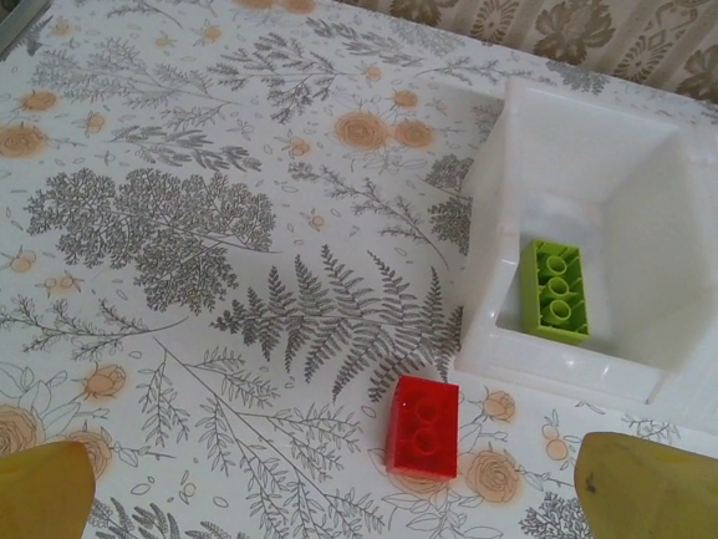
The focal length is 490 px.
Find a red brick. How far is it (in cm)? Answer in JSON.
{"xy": [423, 427], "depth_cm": 25.0}
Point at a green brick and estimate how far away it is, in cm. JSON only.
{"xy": [556, 290], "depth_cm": 30.4}
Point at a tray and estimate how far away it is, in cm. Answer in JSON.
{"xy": [569, 365], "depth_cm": 25.3}
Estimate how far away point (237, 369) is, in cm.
27.3
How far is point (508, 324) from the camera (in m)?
0.301
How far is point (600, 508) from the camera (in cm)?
8.6
